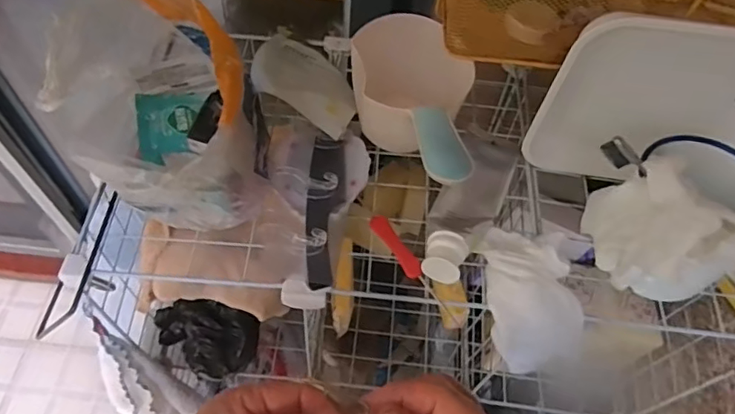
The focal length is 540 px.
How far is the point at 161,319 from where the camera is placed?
683 millimetres

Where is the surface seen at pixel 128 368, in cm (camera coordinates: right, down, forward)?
(-26.9, 18.0, 60.4)

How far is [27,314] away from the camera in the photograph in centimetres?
133.0

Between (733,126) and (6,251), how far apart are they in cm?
155.0

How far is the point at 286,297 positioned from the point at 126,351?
0.266 meters

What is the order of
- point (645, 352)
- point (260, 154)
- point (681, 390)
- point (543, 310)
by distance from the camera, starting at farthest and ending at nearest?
point (645, 352) → point (681, 390) → point (260, 154) → point (543, 310)

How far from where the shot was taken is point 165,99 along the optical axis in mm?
516

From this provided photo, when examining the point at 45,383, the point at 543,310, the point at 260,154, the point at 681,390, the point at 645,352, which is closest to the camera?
the point at 543,310

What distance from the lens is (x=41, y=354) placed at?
50.45 inches

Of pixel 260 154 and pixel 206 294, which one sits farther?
pixel 206 294

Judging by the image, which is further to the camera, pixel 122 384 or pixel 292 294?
pixel 122 384

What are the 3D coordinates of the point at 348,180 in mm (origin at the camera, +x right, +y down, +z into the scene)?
(-18, -24, 493)

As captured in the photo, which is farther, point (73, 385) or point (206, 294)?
point (73, 385)

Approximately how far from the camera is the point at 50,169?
117.8 cm

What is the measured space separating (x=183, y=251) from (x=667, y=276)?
480mm

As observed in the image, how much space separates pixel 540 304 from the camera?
431 millimetres

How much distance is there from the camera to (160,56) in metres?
0.578

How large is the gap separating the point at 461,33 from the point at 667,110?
204 mm

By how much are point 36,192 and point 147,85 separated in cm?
79.6

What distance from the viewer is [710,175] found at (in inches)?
17.32

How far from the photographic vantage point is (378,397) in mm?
292

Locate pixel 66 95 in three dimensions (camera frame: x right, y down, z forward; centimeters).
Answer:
(-23.6, -8.8, 41.3)

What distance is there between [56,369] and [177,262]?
91.3cm
